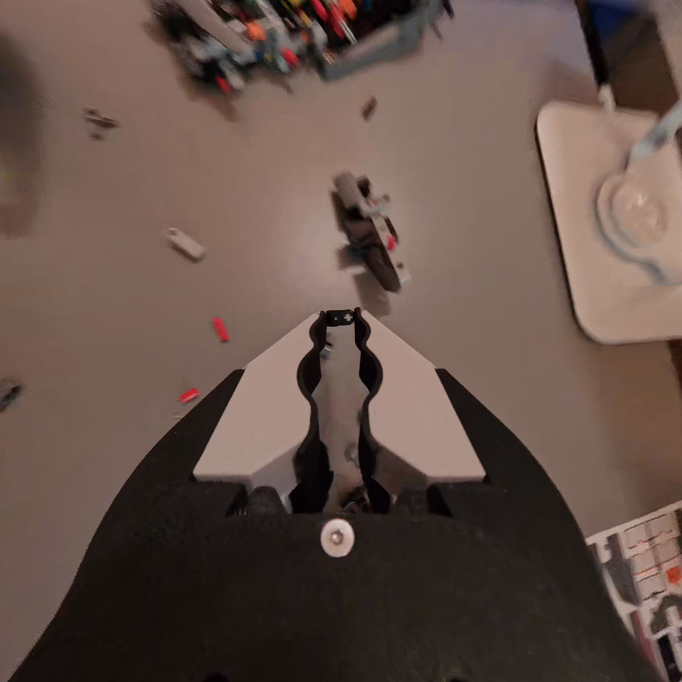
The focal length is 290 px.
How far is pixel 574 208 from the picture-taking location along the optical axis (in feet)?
0.846

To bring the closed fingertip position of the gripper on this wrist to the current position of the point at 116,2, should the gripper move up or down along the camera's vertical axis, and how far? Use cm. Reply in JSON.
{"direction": "up", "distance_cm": 23.2}

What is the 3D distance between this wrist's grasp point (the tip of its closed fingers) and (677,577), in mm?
339

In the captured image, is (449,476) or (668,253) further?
(668,253)

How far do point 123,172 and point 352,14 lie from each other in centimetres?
21.9

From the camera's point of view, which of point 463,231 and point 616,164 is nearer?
point 463,231

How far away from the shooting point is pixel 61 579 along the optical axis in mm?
153

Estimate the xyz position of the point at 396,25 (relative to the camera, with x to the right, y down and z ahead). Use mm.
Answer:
(45, -255, 231)

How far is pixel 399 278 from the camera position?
186mm

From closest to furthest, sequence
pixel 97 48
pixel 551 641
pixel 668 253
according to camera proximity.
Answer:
pixel 551 641, pixel 97 48, pixel 668 253

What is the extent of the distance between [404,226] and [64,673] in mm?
247

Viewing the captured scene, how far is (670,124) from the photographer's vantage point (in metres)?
0.249

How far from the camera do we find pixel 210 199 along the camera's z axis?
7.90 inches

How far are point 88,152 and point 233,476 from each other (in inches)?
9.67

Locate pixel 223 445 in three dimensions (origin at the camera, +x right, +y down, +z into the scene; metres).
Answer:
(-0.028, 0.025, 0.069)

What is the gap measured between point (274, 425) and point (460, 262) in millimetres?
212

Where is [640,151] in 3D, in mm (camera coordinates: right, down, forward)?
(287, -182, 274)

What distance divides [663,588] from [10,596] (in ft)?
1.406

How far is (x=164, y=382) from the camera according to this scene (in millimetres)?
177

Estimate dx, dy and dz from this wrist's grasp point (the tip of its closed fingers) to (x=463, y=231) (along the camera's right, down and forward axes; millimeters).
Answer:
(101, -76, 84)

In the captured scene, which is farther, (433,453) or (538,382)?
(538,382)

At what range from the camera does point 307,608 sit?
0.137 feet

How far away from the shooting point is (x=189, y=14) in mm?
182

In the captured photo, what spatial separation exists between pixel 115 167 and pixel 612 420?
1.374 feet

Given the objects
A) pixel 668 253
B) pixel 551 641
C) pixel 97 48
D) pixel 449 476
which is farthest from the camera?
pixel 668 253

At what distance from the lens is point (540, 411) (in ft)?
0.738

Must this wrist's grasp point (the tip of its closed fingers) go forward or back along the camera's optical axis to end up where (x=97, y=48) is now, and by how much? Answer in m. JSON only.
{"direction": "forward", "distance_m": 0.049}
